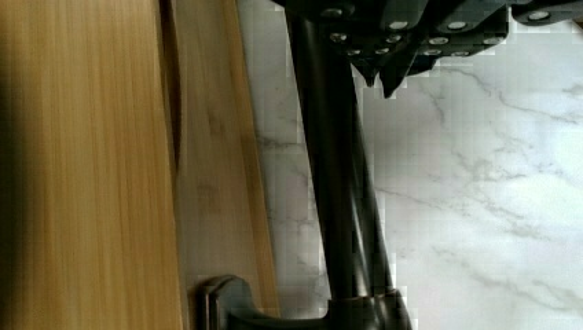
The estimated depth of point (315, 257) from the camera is 23 centimetres.
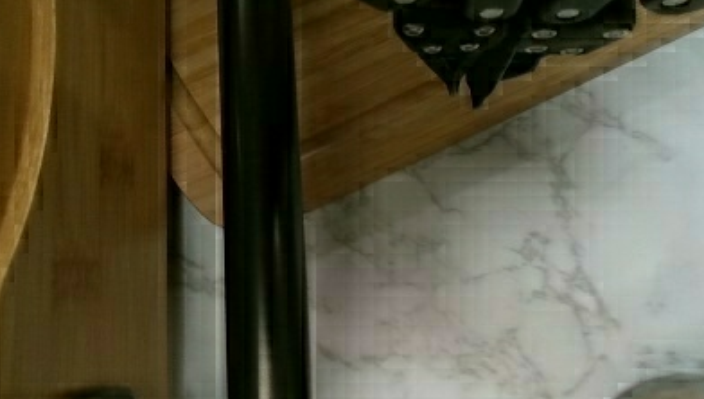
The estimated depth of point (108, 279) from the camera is 17 centimetres.
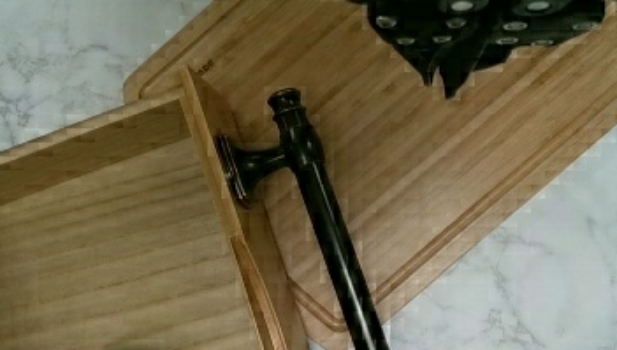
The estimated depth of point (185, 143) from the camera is 44 centimetres.
